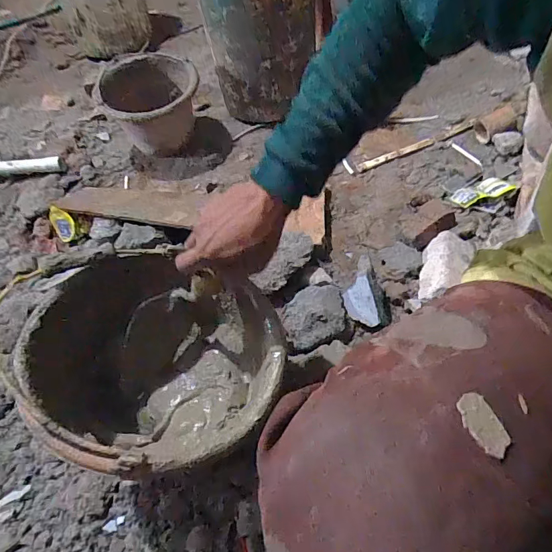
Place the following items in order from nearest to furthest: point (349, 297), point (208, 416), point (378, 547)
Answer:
point (378, 547), point (208, 416), point (349, 297)

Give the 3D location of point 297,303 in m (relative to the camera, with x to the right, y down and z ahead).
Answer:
(0.036, 0.046, 0.680)

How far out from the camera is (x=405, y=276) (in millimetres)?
752

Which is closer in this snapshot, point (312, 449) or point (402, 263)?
point (312, 449)

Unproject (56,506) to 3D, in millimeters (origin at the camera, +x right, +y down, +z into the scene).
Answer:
(-281, 296, 523)

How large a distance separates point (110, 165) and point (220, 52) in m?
0.377

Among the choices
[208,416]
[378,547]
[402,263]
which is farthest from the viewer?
[402,263]

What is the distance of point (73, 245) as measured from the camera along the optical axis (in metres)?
0.882

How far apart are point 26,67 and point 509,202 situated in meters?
1.600

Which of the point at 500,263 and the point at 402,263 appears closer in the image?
the point at 500,263

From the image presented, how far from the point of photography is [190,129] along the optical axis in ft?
3.170

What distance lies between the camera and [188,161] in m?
1.007

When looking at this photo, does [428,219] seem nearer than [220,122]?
Yes

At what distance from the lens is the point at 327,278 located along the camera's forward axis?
0.736m

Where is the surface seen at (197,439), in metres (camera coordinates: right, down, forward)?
(-0.094, 0.197, 0.493)

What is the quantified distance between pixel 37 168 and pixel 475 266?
39.08 inches

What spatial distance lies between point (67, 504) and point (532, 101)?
102.8 cm

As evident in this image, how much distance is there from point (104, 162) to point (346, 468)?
1030mm

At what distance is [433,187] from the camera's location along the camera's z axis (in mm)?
883

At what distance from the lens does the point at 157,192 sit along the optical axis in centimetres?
94.0

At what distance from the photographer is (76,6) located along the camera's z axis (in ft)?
4.072

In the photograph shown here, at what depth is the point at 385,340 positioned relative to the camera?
249 millimetres

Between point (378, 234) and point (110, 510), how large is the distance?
636 mm
